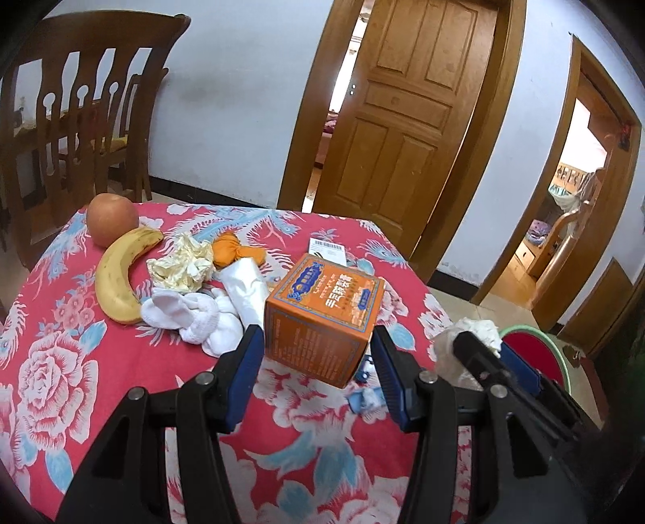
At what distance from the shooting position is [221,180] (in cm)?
134.7

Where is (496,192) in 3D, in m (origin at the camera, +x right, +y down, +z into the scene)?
(0.938, -0.391, 1.032)

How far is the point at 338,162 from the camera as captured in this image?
1.556 meters

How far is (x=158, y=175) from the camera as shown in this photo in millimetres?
1391

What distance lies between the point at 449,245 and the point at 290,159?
3.253 feet

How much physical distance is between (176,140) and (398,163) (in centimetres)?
140.4

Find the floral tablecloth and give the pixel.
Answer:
(53, 363)

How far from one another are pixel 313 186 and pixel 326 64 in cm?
120.9

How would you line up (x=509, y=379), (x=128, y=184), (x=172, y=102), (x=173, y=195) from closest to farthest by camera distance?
(x=509, y=379), (x=128, y=184), (x=172, y=102), (x=173, y=195)

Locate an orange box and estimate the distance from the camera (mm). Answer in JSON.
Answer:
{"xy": [323, 319], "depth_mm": 97}

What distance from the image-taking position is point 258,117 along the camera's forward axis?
3.631 ft

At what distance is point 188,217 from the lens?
1.103 ft

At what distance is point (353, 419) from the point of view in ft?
0.550

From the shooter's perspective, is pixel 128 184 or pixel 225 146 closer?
pixel 128 184

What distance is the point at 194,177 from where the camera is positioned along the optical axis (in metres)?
1.366

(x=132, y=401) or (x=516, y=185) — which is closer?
(x=132, y=401)

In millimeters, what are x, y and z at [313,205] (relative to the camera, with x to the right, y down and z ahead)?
(-48, -446, 1790)

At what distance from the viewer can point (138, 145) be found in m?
0.411

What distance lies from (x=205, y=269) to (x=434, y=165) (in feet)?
4.697
